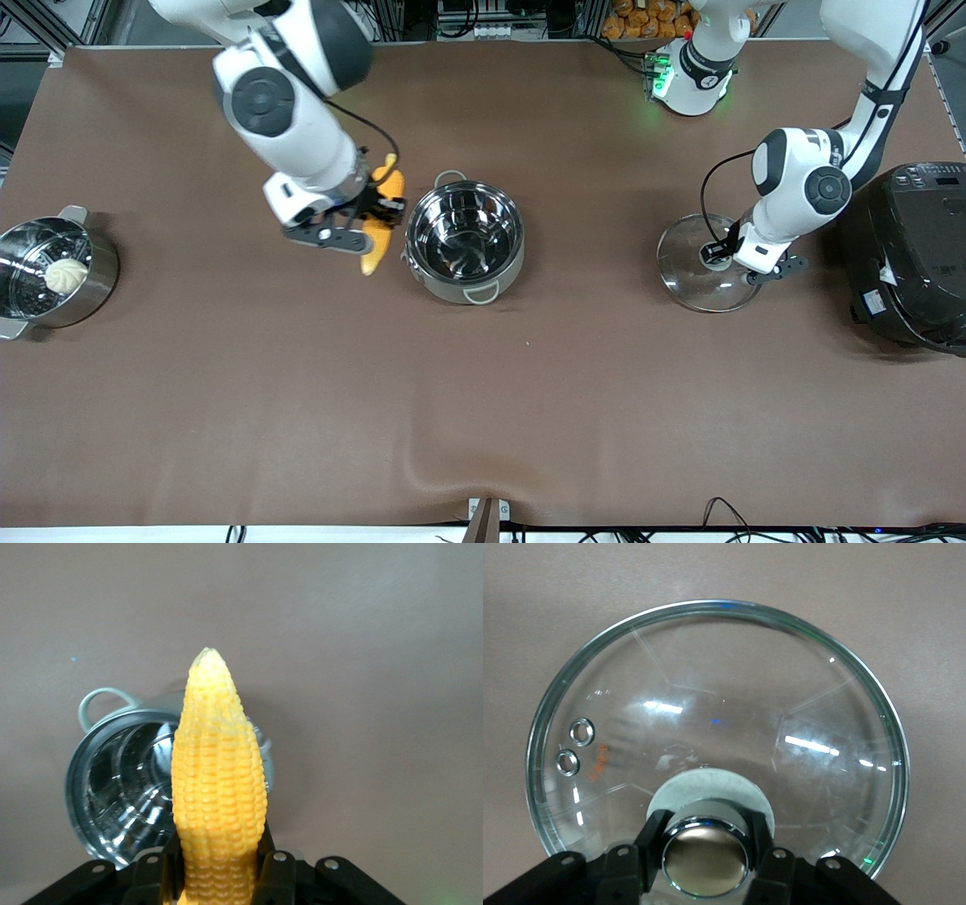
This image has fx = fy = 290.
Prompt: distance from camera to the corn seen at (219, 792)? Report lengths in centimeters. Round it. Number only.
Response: 12

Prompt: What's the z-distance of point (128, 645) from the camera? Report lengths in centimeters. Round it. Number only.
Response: 44

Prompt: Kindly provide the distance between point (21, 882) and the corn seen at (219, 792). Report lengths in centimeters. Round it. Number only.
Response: 67

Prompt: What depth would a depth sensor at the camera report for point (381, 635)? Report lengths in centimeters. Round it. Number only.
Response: 40

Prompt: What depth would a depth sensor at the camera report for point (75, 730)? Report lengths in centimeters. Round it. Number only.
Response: 48

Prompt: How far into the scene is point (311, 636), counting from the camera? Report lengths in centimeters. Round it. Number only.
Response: 41

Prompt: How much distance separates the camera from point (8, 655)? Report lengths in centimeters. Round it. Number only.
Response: 46

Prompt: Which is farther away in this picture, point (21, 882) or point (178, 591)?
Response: point (21, 882)

